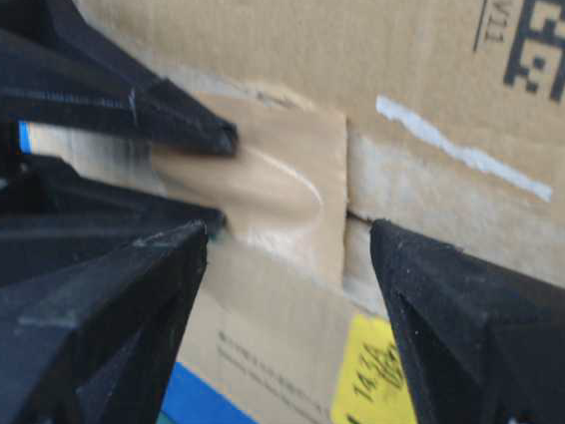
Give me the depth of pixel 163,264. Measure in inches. 4.2 in
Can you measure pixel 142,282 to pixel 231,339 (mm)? 94 mm
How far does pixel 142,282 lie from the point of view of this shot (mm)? 96 mm
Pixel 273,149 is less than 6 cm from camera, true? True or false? false
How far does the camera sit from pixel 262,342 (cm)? 17.7 cm
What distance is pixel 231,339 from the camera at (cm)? 18.7 cm
